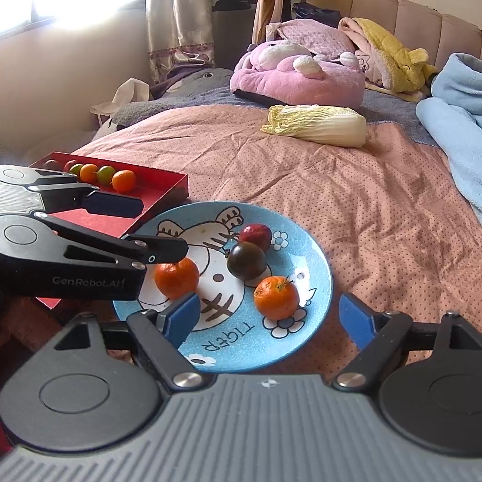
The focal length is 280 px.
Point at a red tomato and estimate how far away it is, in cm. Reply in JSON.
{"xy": [255, 234], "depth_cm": 28.3}
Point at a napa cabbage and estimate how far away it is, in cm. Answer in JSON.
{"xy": [317, 124], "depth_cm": 49.2}
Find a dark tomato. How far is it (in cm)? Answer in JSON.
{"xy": [247, 260], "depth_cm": 25.8}
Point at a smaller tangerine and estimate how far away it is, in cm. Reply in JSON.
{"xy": [276, 297], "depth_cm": 22.4}
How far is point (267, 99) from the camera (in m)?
0.629
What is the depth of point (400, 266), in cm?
26.9
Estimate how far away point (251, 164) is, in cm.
43.6
